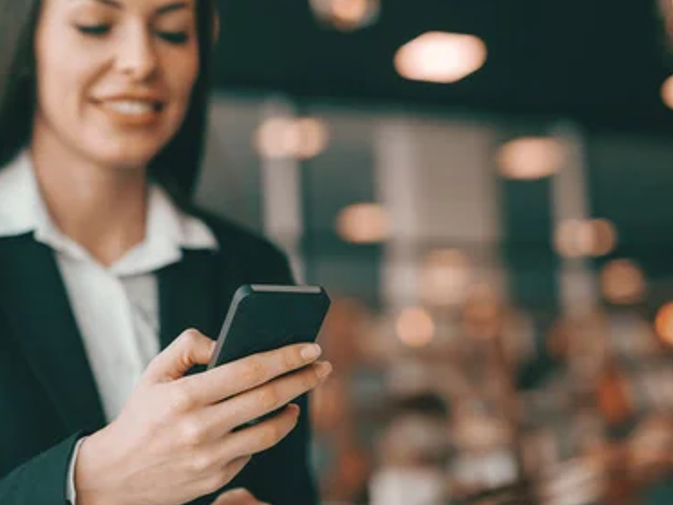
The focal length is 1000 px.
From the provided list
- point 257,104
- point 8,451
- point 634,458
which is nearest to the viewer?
point 8,451

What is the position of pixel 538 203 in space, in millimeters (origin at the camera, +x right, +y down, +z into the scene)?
(2137, -520, 10651)

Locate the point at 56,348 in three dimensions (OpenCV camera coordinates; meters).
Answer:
(-0.31, 0.11, 1.09)

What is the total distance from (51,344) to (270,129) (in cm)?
779

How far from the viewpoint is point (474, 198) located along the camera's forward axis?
33.1 feet

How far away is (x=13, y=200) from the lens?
3.86ft

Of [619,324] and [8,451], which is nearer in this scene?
[8,451]

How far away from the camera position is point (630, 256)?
11.6 m

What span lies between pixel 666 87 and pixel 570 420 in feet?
10.0

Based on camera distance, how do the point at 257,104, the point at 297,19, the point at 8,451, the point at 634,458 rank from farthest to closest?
the point at 257,104 → the point at 297,19 → the point at 634,458 → the point at 8,451

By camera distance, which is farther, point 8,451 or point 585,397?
point 585,397

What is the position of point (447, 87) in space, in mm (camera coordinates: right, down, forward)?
(918, -1360, 8232)

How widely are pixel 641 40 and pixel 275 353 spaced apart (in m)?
7.18

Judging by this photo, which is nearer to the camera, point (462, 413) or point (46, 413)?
point (46, 413)

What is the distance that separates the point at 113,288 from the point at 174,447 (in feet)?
1.51

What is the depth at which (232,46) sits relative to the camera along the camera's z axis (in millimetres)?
6984

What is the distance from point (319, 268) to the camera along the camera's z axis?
9.82 meters

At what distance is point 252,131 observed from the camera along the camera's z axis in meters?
8.84

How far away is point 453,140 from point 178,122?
8.82 metres

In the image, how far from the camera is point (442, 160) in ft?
32.4

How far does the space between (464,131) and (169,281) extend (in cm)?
887

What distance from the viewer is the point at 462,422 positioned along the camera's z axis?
708cm

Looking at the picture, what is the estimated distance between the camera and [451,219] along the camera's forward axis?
32.7 feet
